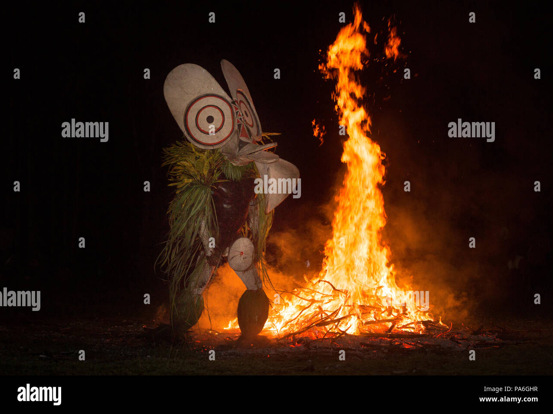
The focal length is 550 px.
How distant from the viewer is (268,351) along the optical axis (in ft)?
17.6

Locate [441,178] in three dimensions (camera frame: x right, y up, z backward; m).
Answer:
(2.85, 0.50, -9.49)

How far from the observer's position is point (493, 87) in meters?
9.42

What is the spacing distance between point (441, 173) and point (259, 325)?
521 centimetres

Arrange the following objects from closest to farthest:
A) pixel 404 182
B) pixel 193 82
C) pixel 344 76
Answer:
pixel 193 82 < pixel 344 76 < pixel 404 182

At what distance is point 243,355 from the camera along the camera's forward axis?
523cm

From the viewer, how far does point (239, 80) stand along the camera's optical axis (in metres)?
5.90

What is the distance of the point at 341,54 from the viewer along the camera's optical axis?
702 cm

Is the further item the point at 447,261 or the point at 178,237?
the point at 447,261

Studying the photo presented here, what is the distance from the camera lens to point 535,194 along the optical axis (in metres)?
9.87

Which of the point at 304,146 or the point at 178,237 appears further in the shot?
the point at 304,146

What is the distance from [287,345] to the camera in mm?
5582

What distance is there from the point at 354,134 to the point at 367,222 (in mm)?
1129

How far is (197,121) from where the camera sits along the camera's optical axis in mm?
5462

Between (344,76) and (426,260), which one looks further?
(426,260)

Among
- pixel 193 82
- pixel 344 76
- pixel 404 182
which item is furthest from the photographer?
pixel 404 182

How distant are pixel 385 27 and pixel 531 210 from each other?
15.0 ft

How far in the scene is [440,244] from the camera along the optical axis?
9.39m

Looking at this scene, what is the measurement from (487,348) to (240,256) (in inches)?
104

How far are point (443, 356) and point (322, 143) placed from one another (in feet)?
16.6

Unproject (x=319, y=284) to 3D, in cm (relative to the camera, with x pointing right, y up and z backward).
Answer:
(53, -96, -678)

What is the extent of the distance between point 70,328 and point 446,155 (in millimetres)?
6548

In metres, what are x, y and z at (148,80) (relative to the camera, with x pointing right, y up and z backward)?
(-2.59, 2.56, -11.15)
